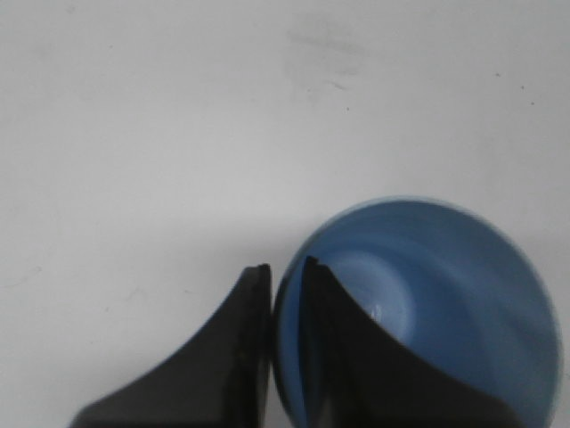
Q1. is the cup at x=444, y=295 closer than 40 cm to the camera
True or false?
A1. true

Q2. What's the distance from my viewpoint to the spot at x=460, y=50? I need it in centimeters. A rough figure will do. Tell me briefly.
A2. 22 cm or so.

Q3. Give me the range from the camera to the spot at x=121, y=44. I need it in centimeters. A rough figure will do. Answer in a sentence.
A3. That's 21 cm.

Q4. Estimate depth: the spot at x=463, y=292. I need it in centimeters. A rough figure will do. Tell me briefly.
A4. Around 17 cm.

Q5. how far is it the spot at x=460, y=50 to the cup at x=444, y=295
I need it in centimeters. A rough figure will do. Tell me briefly.
A5. Close to 12 cm.

Q6. How much is the distance from the spot at x=463, y=292 to the spot at x=202, y=230? I need it in centimeters. A rough figure will do. Tell me briefly.
A6. Best guess: 11 cm.

Q7. How far does the spot at x=104, y=190 lie from the point of view of this shot? I need it in centimeters. A rough figure will do. Answer in a sentence.
A7. That's 20 cm.

